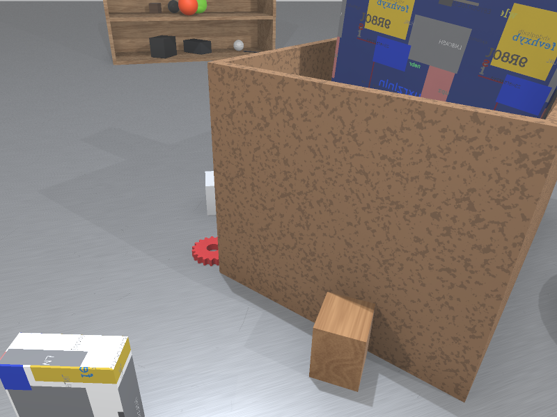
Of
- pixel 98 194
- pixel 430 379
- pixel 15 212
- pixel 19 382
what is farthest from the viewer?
pixel 98 194

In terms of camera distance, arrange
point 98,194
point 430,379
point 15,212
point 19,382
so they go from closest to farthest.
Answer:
point 19,382, point 430,379, point 15,212, point 98,194

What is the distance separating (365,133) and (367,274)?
0.115 meters

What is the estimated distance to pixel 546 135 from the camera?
0.227m

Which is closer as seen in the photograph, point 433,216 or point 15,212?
point 433,216

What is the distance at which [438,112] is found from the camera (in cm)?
25.6

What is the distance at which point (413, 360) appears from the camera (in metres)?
0.343

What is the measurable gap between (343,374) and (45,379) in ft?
0.677

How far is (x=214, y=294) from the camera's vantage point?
0.431m

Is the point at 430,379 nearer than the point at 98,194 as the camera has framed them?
Yes

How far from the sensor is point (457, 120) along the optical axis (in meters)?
0.251

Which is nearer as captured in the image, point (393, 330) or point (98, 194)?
point (393, 330)

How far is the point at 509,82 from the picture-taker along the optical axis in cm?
34.4

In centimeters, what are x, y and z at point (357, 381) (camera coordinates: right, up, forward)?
(6.1, -13.4, 32.9)

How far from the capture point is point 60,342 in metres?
0.265

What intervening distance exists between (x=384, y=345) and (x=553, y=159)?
199 millimetres

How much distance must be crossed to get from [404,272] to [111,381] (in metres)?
0.210

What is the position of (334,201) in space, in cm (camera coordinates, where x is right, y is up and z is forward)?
(4.3, 0.6, 33.0)

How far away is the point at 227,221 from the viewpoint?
1.378ft

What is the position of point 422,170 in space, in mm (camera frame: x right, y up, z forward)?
(93, 25, 276)

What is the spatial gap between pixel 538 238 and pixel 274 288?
35.4 centimetres

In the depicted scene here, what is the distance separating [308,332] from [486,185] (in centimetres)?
20.8

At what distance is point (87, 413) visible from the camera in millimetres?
270
